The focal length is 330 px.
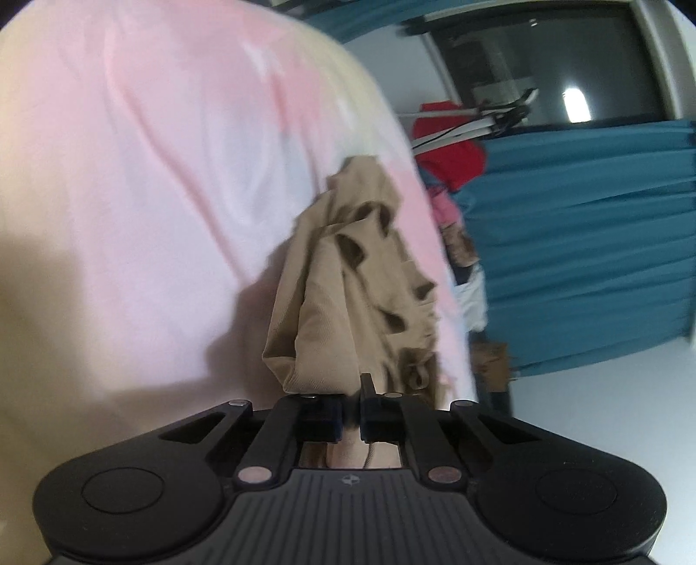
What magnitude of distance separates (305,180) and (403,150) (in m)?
0.396

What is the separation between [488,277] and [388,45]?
1422 millimetres

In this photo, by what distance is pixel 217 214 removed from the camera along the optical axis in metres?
0.164

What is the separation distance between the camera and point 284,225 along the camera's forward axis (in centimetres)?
22.4

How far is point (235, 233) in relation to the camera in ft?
0.582

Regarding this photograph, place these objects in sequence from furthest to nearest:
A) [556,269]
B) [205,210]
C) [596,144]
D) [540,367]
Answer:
[540,367], [556,269], [596,144], [205,210]

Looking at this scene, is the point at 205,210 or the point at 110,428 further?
the point at 205,210

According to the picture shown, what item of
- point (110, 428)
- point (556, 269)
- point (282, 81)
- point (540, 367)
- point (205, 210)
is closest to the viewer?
point (110, 428)

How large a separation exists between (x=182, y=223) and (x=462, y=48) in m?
1.896

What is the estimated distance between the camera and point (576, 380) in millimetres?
1837

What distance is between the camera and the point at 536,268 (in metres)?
1.704

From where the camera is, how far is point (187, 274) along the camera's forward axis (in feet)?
0.465

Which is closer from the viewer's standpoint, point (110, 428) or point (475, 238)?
point (110, 428)

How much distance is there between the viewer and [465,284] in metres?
1.420

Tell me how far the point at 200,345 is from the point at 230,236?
65 millimetres

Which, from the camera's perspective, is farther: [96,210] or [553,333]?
[553,333]

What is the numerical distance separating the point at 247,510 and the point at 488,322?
6.971ft

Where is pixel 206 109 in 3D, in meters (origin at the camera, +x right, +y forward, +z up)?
(-0.090, 0.161, 0.120)

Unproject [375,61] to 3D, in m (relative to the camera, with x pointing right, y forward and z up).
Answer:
(0.114, 1.329, 1.235)

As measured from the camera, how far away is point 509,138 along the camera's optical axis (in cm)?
133.2

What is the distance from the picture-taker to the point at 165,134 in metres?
0.133

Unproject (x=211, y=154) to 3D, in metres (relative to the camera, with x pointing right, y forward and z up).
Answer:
(-0.082, 0.163, 0.087)

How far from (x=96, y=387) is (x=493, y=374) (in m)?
2.057
